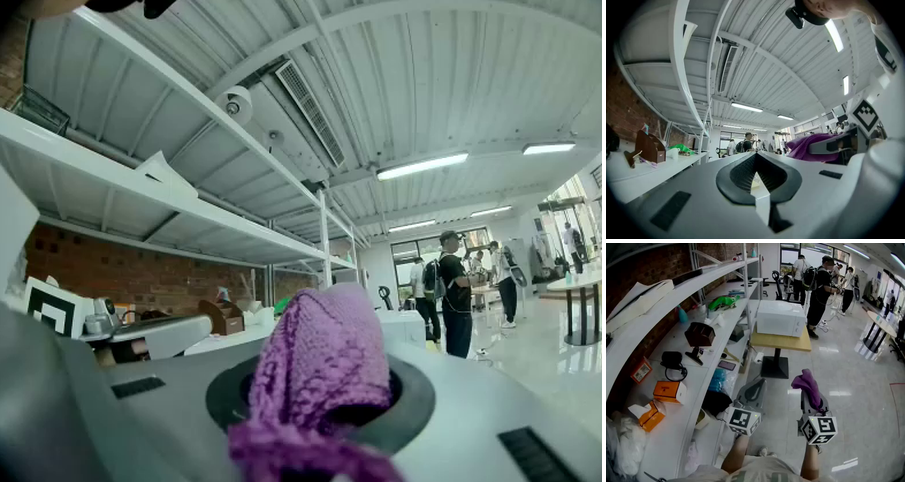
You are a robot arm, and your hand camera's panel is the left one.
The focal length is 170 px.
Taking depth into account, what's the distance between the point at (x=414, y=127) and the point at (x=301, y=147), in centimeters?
Estimated: 141.9 centimeters.
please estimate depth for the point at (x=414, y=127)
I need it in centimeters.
163.3 centimeters from the camera.
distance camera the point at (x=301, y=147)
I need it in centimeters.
The camera is 169.7 centimeters from the point at (x=301, y=147).
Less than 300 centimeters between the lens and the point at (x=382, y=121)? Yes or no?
yes
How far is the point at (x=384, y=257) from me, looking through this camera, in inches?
Close to 198.9 inches.
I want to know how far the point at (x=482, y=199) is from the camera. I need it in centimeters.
Estimated at 271.4 centimeters.
